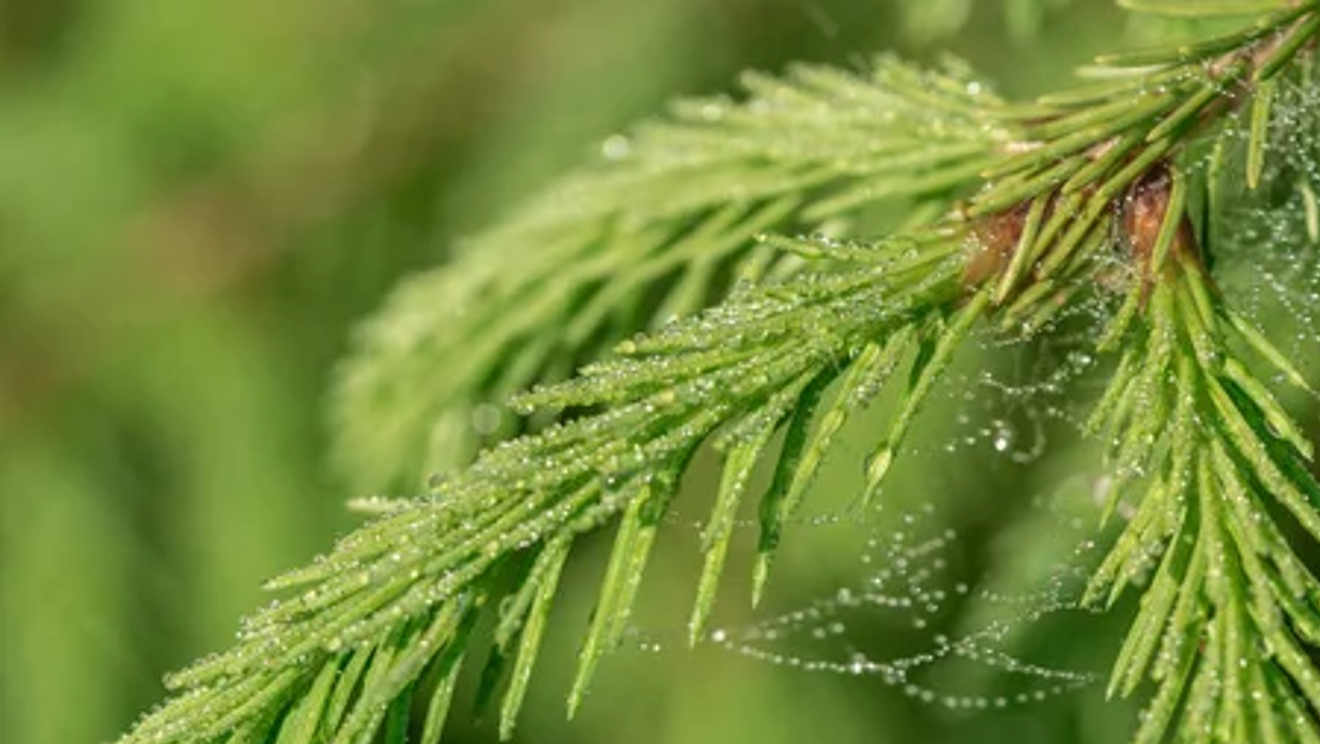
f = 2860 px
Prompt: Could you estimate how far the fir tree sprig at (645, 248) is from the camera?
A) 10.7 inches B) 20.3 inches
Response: A)

